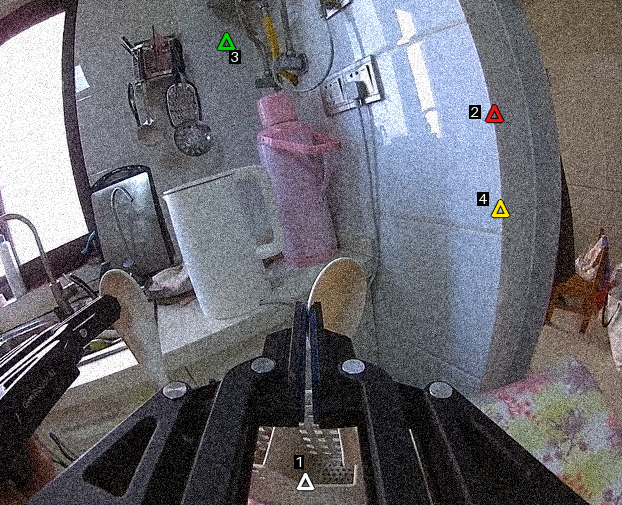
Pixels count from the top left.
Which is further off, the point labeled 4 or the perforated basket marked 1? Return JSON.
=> {"answer": "point labeled 4"}
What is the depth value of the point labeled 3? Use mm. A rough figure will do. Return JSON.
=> {"answer_mm": 660}
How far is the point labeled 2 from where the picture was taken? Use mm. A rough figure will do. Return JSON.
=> {"answer_mm": 275}
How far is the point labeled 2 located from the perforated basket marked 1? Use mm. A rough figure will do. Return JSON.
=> {"answer_mm": 513}
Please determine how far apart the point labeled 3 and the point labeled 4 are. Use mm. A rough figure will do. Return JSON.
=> {"answer_mm": 874}
